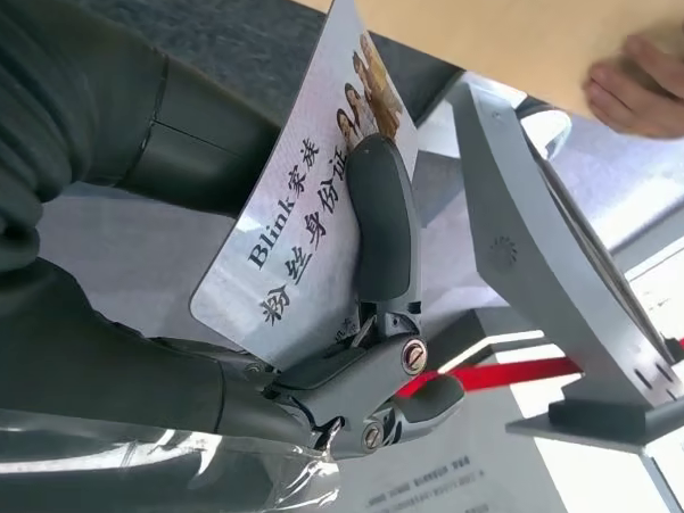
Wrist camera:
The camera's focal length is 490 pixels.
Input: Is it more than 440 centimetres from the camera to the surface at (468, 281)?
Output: nope
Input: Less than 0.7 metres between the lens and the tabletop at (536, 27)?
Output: yep
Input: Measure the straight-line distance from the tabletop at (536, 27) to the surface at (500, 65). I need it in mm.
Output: 33 millimetres
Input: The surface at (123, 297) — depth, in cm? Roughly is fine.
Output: 186 centimetres
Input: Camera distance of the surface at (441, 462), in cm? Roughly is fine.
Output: 333 centimetres
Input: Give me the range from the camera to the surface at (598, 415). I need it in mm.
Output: 984 millimetres
